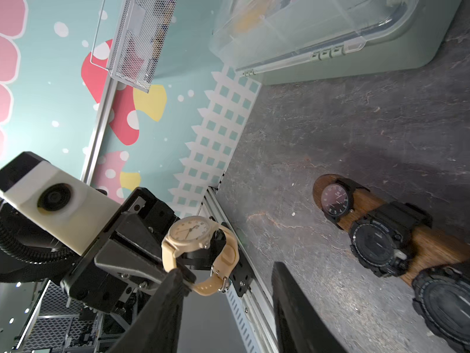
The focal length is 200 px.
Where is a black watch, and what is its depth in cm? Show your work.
Location: (380, 233)
Opposite edges: (368, 268), (403, 204)
Size in pixels = sqrt((403 - 368)**2 + (268 - 204)**2) = 73 px
True size ~ 6.9 cm
Distance = focal length * true size / size in pixels = 200 * 6.9 / 73 = 18.9 cm
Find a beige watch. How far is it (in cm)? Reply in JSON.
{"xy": [192, 236], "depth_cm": 14.3}
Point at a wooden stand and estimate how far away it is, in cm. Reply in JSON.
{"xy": [441, 249], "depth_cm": 16.4}
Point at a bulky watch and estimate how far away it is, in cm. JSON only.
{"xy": [451, 306], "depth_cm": 15.0}
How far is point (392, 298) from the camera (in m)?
0.25
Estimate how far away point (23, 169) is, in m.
0.13
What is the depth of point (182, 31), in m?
0.59
